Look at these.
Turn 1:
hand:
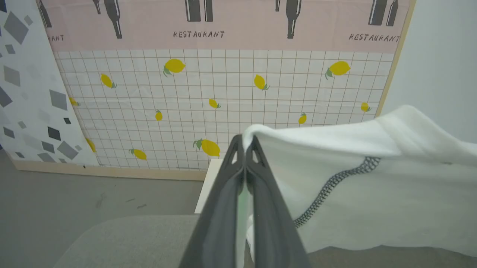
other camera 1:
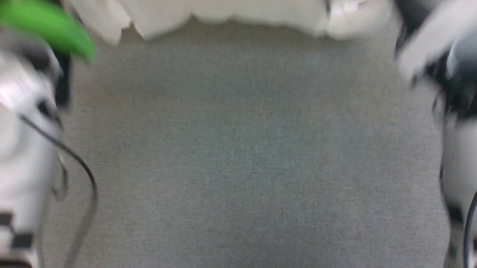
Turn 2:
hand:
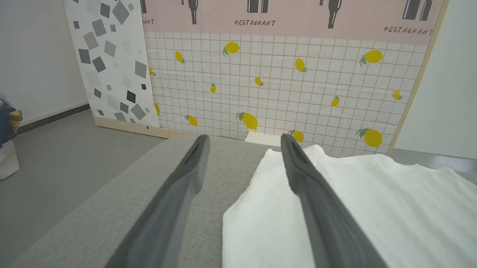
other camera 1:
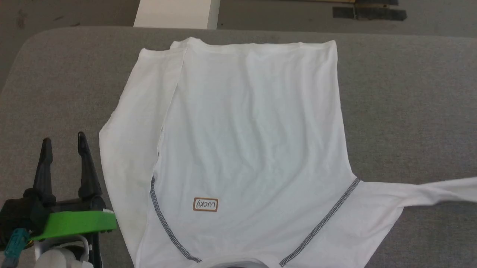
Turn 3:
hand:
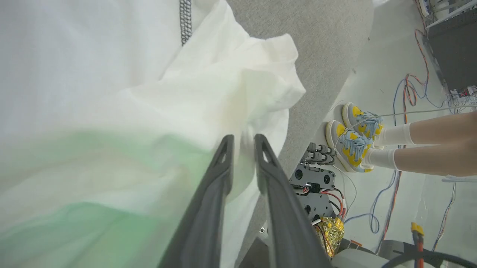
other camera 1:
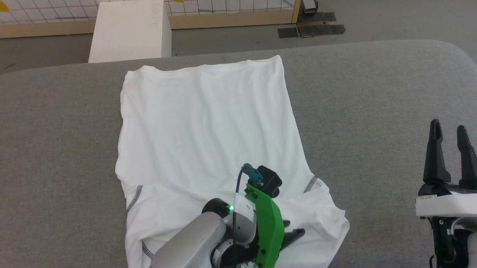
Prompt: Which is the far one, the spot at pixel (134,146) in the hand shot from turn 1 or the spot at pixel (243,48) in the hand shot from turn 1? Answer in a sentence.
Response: From the camera's viewpoint, the farther of the spot at pixel (134,146) in the hand shot from turn 1 and the spot at pixel (243,48) in the hand shot from turn 1 is the spot at pixel (134,146) in the hand shot from turn 1.

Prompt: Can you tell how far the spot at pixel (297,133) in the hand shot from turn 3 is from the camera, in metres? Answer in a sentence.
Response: The depth of the spot at pixel (297,133) in the hand shot from turn 3 is 0.188 m.

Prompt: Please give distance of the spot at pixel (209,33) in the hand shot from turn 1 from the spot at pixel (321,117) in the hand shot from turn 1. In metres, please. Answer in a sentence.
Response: The straight-line distance between the spot at pixel (209,33) in the hand shot from turn 1 and the spot at pixel (321,117) in the hand shot from turn 1 is 0.532 m.

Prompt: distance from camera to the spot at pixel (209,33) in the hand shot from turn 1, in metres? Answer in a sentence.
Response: The range from the camera to the spot at pixel (209,33) in the hand shot from turn 1 is 0.622 m.

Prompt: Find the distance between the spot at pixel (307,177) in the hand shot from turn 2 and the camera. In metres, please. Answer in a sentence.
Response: The spot at pixel (307,177) in the hand shot from turn 2 appears at a camera distance of 0.094 m.

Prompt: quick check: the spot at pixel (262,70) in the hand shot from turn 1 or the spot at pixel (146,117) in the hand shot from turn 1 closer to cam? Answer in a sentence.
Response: Comparing the spot at pixel (262,70) in the hand shot from turn 1 and the spot at pixel (146,117) in the hand shot from turn 1, the smaller distance from the camera belongs to the spot at pixel (262,70) in the hand shot from turn 1.

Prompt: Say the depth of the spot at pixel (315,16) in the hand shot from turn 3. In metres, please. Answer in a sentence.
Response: The distance from the camera to the spot at pixel (315,16) in the hand shot from turn 3 is 0.211 m.

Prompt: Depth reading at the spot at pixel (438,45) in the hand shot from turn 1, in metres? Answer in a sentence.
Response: The camera is separated from the spot at pixel (438,45) in the hand shot from turn 1 by 0.741 m.

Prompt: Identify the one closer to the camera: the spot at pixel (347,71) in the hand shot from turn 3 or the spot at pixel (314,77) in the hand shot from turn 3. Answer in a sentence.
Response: From the camera's viewpoint, the closer of the spot at pixel (347,71) in the hand shot from turn 3 and the spot at pixel (314,77) in the hand shot from turn 3 is the spot at pixel (314,77) in the hand shot from turn 3.

